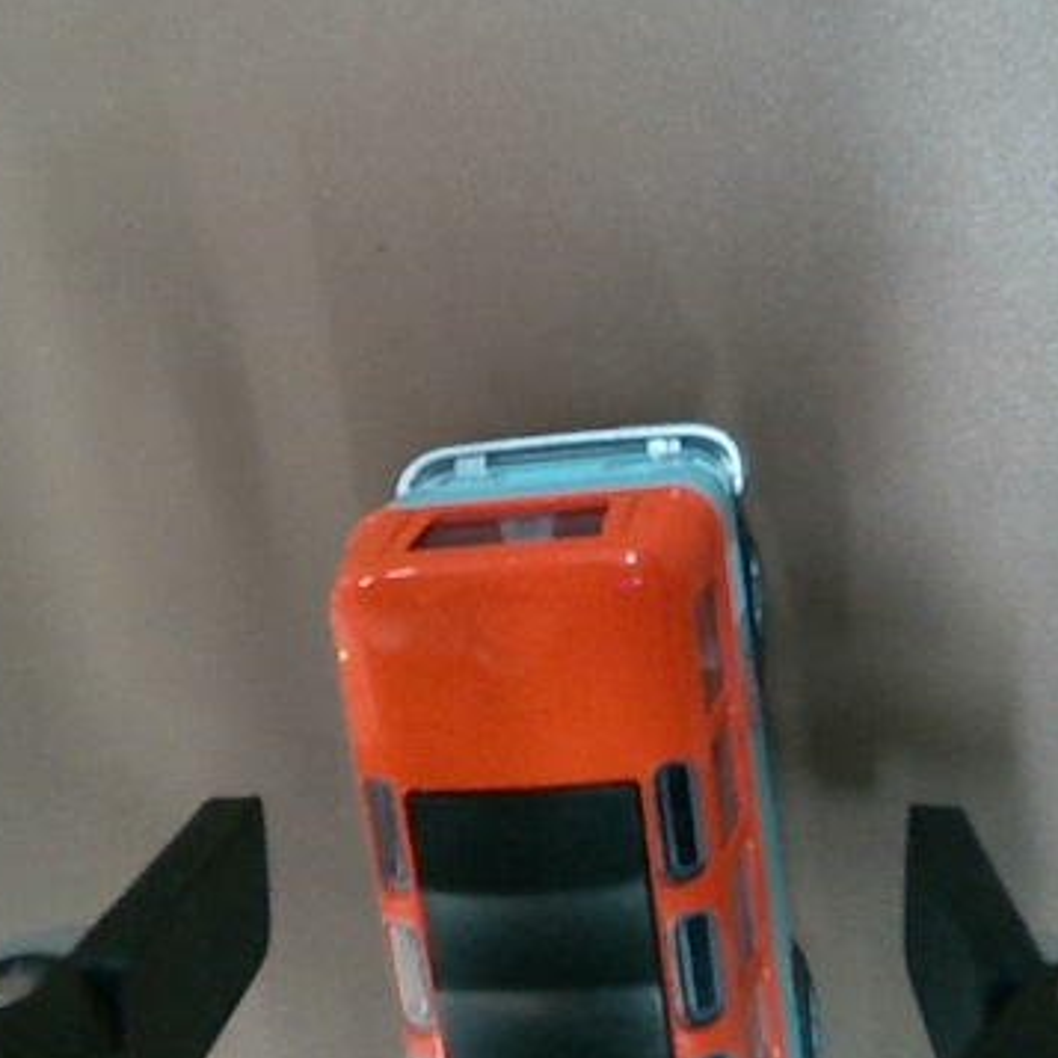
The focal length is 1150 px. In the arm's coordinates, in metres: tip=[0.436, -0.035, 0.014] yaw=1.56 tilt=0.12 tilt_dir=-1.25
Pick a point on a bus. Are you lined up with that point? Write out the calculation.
Bus: pixel (543, 617)
Spot straight below the gripper: (598, 839)
Error right in the image ≈ 0.001 m
Error up in the image ≈ 0.045 m
Image right, in the arm's axes = (cos(yaw), sin(yaw)) = (cos(1.56), sin(1.56)) = (0.011, 1.000)
Image up, in the arm's axes = (-sin(yaw), cos(yaw)) = (-1.000, 0.011)
Move = error right × image right + error up × image up = 0.001 × (0.011, 1.000) + 0.045 × (-1.000, 0.011) = (-0.045, 0.001) m
New position = tip + move = (0.436, -0.035) + (-0.045, 0.001) = (0.391, -0.034) m
Length of the move = √((-0.045)² + 0.001²) = 0.045 m
Lined up (within 0.02 m)? 0.045 ≥ 0.02, so no
